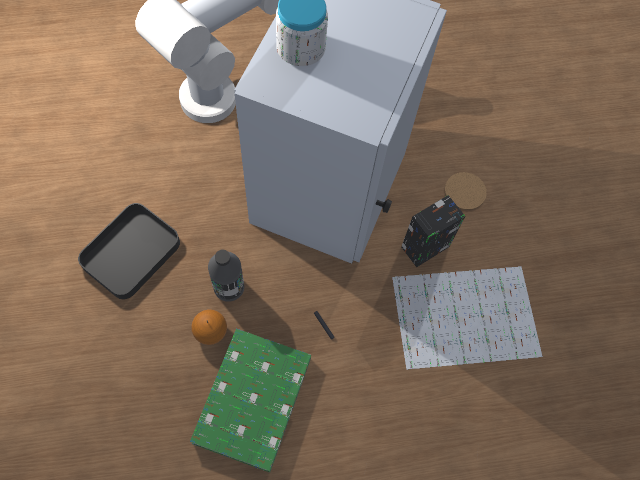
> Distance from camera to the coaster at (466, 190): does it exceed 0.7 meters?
yes
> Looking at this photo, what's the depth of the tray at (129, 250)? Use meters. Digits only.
1.58
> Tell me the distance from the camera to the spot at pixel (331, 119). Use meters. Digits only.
1.15
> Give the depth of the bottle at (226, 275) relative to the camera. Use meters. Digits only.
1.42
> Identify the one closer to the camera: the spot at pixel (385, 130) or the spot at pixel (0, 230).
spot at pixel (385, 130)
